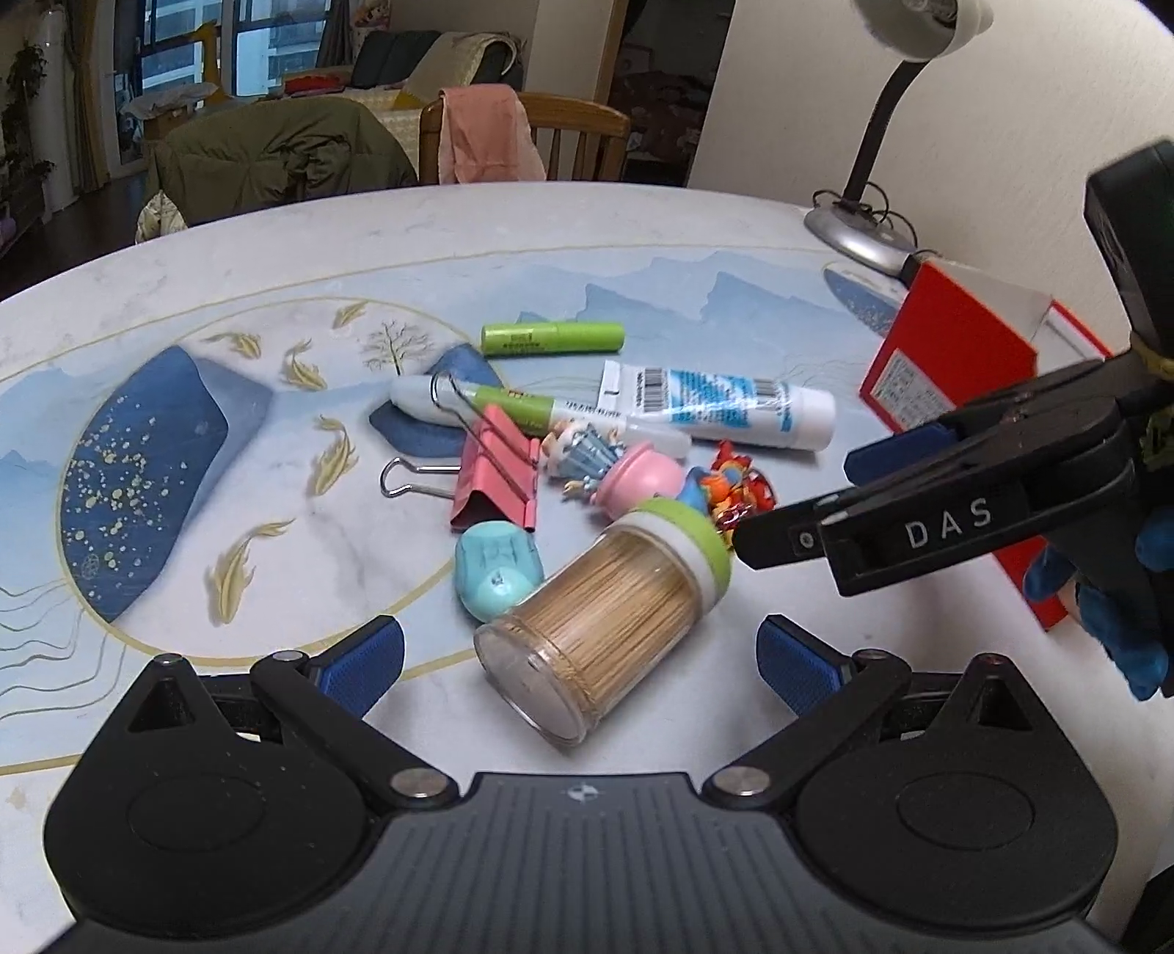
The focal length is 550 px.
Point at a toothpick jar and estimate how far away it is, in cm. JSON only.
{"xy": [602, 624], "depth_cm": 15.2}
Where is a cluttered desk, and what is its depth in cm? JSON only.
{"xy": [221, 243], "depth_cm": 36.7}
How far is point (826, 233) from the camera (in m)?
0.589
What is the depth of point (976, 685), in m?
0.070
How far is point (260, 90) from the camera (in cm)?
291.7
